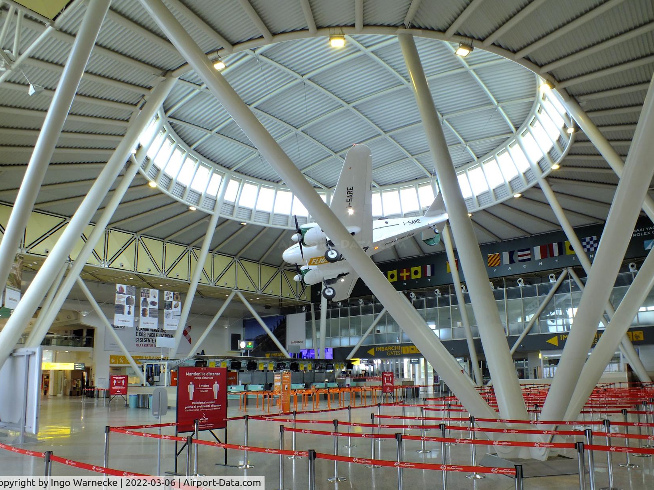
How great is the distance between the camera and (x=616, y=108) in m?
20.0

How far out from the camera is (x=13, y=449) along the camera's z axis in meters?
7.49

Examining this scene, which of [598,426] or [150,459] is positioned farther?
[598,426]

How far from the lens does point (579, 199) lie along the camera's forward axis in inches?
1273

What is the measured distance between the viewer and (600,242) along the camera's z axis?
30.4 ft

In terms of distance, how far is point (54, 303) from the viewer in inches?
893

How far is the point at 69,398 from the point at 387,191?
106 feet

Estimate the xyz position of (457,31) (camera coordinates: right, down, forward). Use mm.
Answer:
(3723, -6065, 14198)

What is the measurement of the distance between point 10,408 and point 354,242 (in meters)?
11.3

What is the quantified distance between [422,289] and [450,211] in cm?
3455

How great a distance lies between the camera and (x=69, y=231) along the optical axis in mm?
15143

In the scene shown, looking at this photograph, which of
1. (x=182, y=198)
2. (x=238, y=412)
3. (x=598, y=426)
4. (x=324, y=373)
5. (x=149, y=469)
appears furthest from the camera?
(x=324, y=373)

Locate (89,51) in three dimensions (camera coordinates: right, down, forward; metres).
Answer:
(-5.29, -4.32, 11.40)

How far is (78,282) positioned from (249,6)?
28.1 metres

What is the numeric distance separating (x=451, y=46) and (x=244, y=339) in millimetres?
41156

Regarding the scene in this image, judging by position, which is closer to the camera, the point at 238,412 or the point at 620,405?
the point at 620,405

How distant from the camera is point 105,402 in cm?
3339

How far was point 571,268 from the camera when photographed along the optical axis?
38014 millimetres

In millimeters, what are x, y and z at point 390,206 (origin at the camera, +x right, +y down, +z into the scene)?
(4877, -2954, 38683)

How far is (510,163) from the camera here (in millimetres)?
32744

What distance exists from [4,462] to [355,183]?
1333cm

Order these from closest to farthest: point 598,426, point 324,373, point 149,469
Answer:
point 149,469 < point 598,426 < point 324,373

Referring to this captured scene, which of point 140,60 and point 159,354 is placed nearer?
point 140,60
